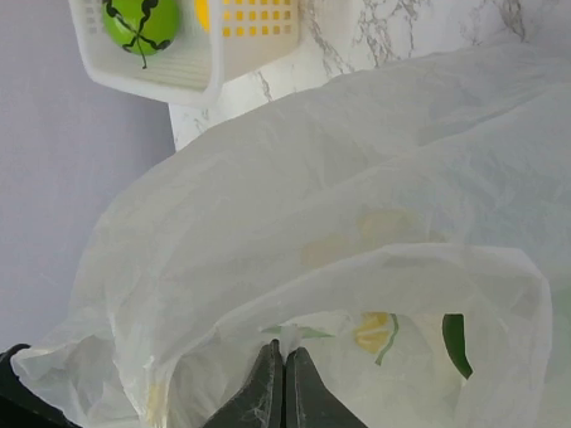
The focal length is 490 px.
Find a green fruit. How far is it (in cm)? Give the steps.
Pixel: (139, 11)
Endpoints: (103, 20), (178, 20)
Apparent size = 178 - 103 = 75 px
Physical size ≈ 8.0 cm
Distance = focal length * physical size / apparent size = 490 * 8.0 / 75 = 52.3 cm
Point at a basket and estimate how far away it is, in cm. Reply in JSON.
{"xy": [253, 20], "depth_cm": 37.2}
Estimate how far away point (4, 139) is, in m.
0.632
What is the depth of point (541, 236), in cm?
21.4
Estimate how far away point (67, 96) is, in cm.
66.1
